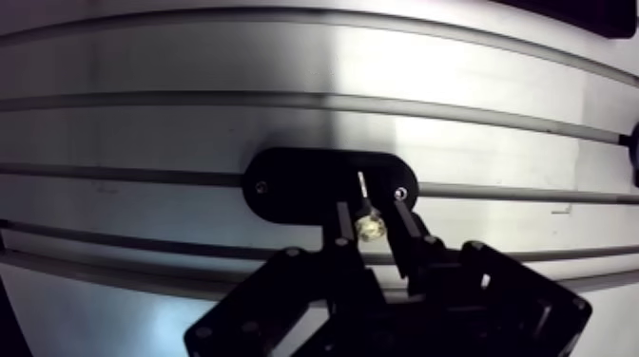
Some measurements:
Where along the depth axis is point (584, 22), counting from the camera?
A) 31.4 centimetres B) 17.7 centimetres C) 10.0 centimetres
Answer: B)
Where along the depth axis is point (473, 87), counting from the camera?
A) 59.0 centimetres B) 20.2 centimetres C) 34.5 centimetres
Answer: B)
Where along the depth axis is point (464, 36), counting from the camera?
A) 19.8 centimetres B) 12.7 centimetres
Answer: A)
